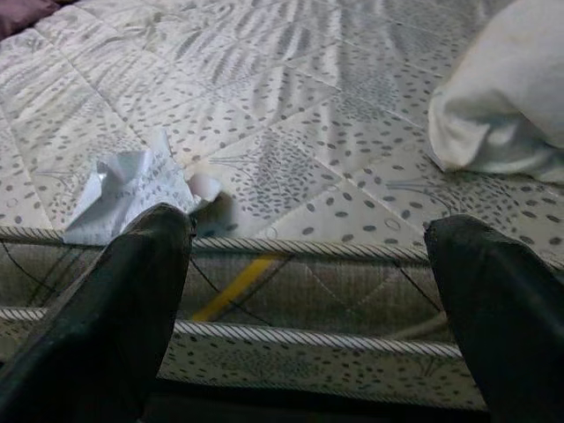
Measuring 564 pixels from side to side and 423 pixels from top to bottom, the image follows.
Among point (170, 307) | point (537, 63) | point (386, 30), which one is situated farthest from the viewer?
point (386, 30)

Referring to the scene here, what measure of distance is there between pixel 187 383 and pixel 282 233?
22.9cm

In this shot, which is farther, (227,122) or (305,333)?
(227,122)

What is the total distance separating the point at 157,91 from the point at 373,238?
0.304 m

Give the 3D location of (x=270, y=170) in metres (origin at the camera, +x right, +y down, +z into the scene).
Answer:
(-0.009, -0.032, 0.292)

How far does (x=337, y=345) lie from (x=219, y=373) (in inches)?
5.52

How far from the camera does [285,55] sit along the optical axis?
0.444 metres

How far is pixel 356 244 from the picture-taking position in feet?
0.777

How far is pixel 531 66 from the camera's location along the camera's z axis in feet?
0.746

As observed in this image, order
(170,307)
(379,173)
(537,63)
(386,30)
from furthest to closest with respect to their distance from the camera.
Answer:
(386,30) → (379,173) → (537,63) → (170,307)

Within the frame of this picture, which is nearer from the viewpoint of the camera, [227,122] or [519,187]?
[519,187]

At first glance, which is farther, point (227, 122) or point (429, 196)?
point (227, 122)

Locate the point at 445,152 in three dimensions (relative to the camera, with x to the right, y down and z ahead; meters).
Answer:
(0.122, -0.043, 0.268)

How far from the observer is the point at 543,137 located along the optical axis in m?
0.243

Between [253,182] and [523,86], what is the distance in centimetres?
19.5

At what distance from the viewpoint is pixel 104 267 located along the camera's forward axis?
6.5 centimetres

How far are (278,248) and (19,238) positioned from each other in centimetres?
19.5

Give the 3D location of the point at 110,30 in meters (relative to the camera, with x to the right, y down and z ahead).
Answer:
(-0.273, -0.287, 0.573)

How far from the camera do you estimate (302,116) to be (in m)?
0.343

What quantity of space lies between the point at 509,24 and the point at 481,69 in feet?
0.112

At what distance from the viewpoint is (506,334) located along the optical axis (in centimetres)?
6.8

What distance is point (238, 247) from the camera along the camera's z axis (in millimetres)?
243

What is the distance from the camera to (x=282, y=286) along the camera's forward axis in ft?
0.794
